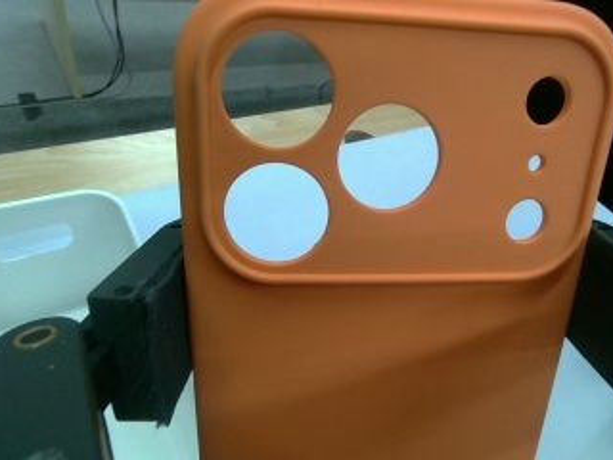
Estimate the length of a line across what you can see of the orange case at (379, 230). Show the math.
Actual span ~ 7.4 cm
Edges: (184, 230), (587, 230)
Apparent span = 587 - 184 = 403 px
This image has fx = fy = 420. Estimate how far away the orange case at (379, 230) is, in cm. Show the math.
Depth = focal length * actual span / apparent span = 420 * 7.4 / 403 = 7.7 cm
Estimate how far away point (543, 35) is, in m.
0.067
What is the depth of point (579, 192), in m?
0.077
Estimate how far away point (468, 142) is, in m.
0.072
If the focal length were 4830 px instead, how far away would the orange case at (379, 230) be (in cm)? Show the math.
Depth = focal length * actual span / apparent span = 4830 * 7.4 / 403 = 88.7 cm
